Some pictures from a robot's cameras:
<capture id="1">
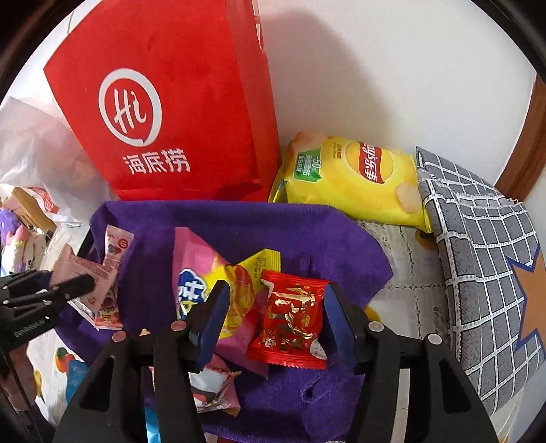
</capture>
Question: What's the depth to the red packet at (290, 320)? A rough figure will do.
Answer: It's 13 cm away.

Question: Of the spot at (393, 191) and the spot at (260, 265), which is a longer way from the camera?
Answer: Looks like the spot at (393, 191).

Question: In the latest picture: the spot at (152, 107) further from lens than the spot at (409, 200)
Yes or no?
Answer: No

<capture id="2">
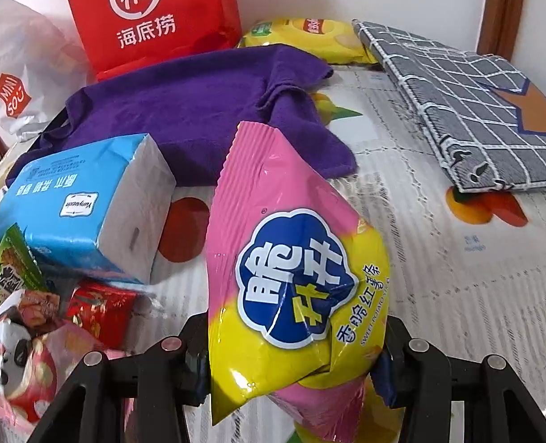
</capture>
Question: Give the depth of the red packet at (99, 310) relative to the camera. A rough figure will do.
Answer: It's 13 cm away.

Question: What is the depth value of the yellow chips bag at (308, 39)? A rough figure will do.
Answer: 30 cm or so.

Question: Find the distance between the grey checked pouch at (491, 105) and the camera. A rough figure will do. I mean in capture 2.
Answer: Roughly 21 cm.

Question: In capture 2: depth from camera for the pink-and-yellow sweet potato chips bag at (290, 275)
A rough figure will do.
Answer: It's 7 cm away.

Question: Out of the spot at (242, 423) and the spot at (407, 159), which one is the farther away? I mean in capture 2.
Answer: The spot at (407, 159) is the farther one.

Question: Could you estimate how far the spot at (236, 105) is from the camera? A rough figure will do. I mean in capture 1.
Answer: Its depth is about 12 cm.

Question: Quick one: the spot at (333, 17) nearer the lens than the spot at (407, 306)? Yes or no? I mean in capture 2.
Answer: No

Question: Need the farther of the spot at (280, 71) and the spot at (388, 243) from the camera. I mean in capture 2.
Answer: Looks like the spot at (280, 71).

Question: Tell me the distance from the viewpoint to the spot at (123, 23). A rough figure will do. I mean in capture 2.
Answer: Maybe 26 cm.

